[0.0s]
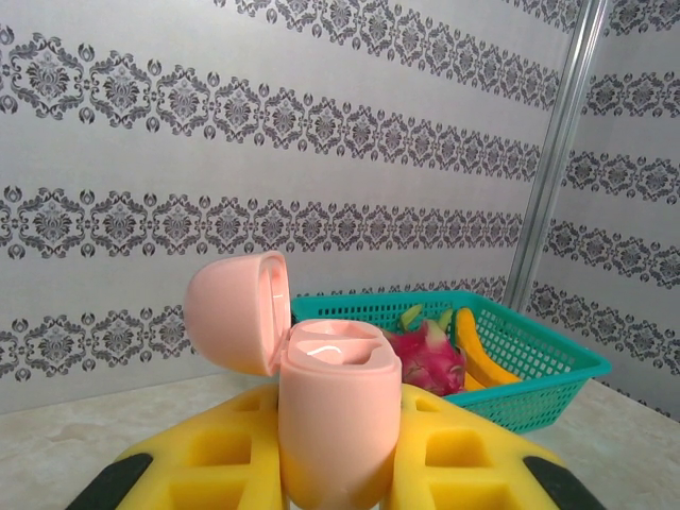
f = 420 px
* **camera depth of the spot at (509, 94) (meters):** 0.719
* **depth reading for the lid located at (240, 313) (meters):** 0.070
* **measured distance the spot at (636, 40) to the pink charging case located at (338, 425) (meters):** 0.913
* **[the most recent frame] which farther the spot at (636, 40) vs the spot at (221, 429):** spot at (636, 40)
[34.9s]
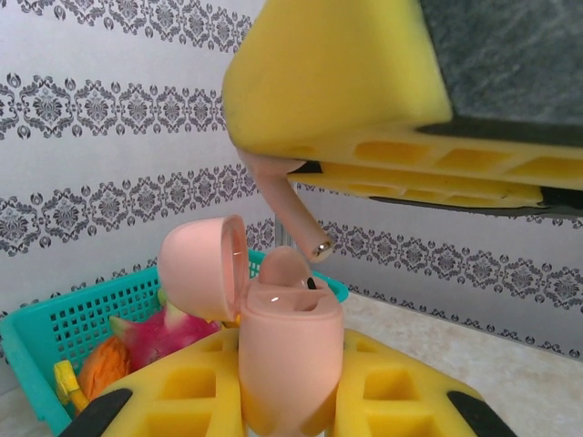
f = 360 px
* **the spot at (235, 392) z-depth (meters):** 0.068
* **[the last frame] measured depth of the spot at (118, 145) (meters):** 0.503
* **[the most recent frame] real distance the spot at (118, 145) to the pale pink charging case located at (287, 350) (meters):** 0.518
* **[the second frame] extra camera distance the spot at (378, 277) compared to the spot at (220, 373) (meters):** 0.673
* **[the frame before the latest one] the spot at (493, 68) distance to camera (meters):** 0.680
